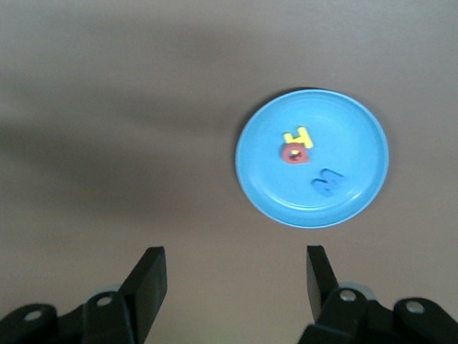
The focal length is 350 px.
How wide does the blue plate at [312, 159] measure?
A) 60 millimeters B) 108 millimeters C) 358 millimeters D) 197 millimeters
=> D
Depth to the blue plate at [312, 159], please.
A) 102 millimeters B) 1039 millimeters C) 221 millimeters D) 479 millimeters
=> D
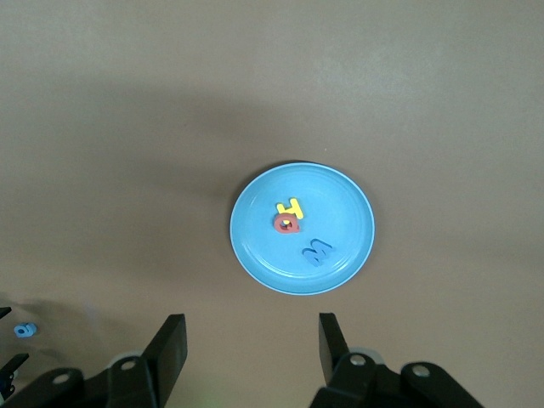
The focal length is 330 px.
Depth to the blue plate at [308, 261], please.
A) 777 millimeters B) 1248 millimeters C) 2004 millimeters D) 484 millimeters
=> D
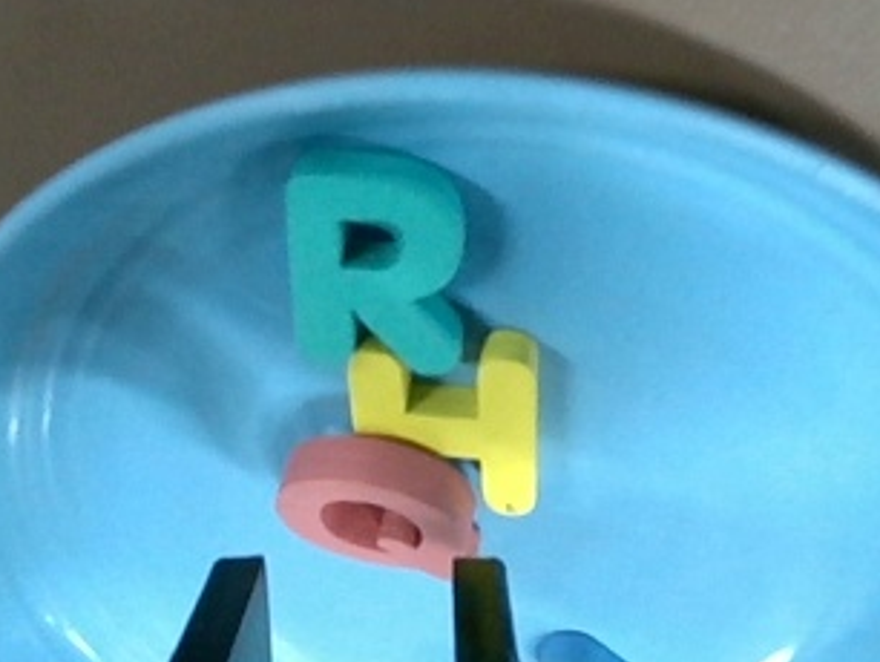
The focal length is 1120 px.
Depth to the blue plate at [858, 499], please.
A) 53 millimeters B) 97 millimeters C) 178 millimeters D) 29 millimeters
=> C
